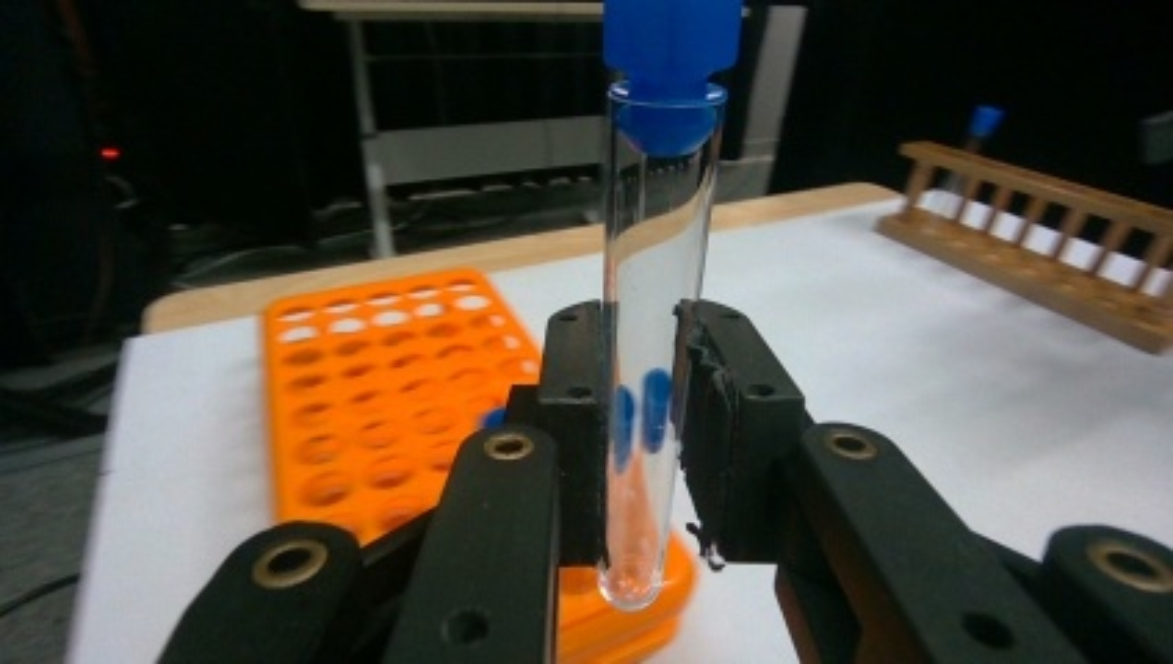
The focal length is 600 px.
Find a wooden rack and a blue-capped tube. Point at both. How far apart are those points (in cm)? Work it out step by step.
Wooden rack: at (1019, 239), depth ≈ 52.9 cm
Blue-capped tube: at (670, 37), depth ≈ 5.6 cm
Difference across the image ≈ 38.1 cm
Depth difference = 52.9 - 5.6 = 47.3 cm
Straight-line distance = √(difference across the image² + depth difference²) = √(38.1² + 47.3²) = 60.7 cm
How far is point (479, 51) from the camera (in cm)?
184.3
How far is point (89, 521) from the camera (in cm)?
100.7
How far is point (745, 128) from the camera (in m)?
2.81
